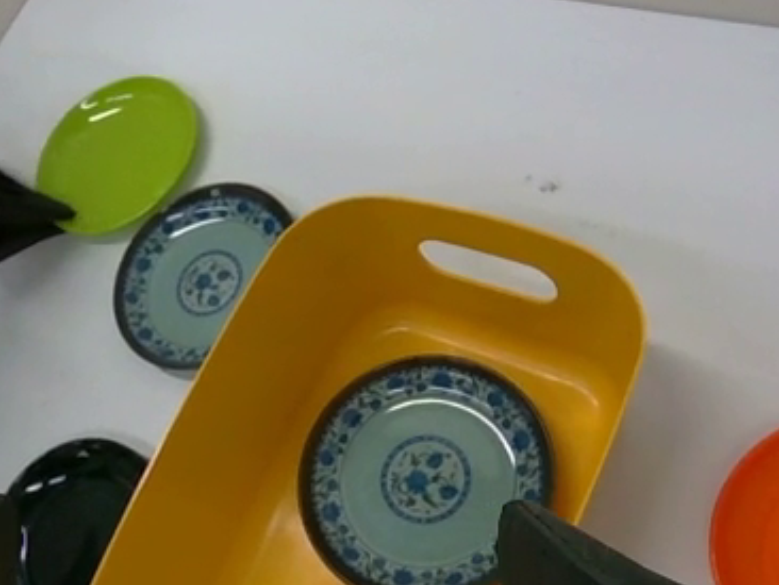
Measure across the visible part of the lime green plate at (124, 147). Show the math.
Actual size ≈ 13.0 cm
Edges: (68, 202), (179, 91)
Size in the image = sqrt((179 - 68)^2 + (202 - 91)^2) = 157 px
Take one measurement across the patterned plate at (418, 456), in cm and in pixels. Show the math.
Actual size ≈ 14.6 cm
Edges: (353, 584), (489, 373)
Size in the image = sqrt((489 - 353)^2 + (584 - 373)^2) = 251 px
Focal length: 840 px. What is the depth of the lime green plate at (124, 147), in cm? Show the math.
Depth = focal length * actual size / size in the image = 840 * 13.0 / 157 = 69.6 cm
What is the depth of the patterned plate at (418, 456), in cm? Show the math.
Depth = focal length * actual size / size in the image = 840 * 14.6 / 251 = 48.9 cm
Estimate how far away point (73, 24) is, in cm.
78.3
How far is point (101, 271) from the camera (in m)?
0.663
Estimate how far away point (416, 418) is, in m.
0.506
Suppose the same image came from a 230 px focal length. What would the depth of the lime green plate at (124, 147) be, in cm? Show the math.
Depth = focal length * actual size / size in the image = 230 * 13.0 / 157 = 19.0 cm
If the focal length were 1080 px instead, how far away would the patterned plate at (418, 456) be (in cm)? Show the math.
Depth = focal length * actual size / size in the image = 1080 * 14.6 / 251 = 62.8 cm
